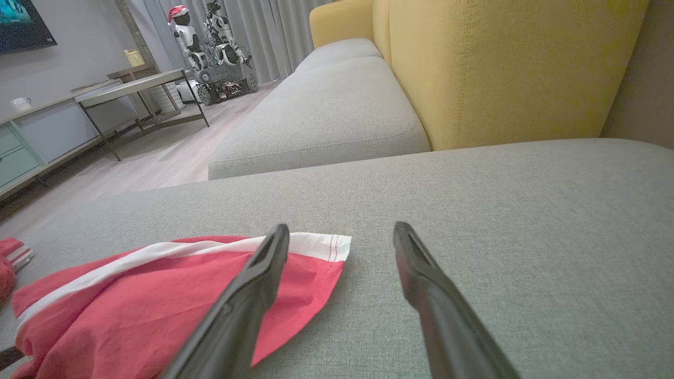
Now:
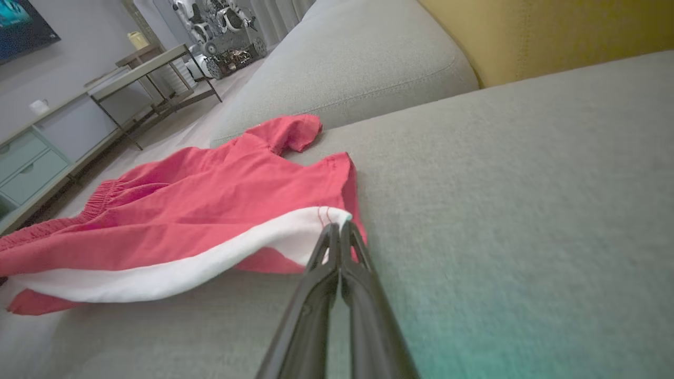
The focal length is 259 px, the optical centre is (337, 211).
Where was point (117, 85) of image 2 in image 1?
[108, 96]
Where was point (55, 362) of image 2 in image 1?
hidden
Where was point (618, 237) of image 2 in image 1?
[467, 236]
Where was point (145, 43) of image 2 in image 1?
[141, 62]
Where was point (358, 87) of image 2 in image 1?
[340, 137]
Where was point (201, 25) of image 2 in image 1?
[198, 54]
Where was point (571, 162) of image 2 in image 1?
[456, 200]
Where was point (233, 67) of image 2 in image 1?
[223, 96]
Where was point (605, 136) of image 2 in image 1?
[478, 188]
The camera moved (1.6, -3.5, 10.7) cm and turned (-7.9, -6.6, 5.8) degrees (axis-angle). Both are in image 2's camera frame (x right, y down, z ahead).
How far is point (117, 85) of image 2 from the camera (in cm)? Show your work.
In image 1: (108, 96)
Lens distortion: too large to triangulate
Estimated depth ≈ 170.2 cm
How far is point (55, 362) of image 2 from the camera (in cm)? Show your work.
In image 1: hidden, so can't triangulate
Estimated depth ≈ 18.4 cm
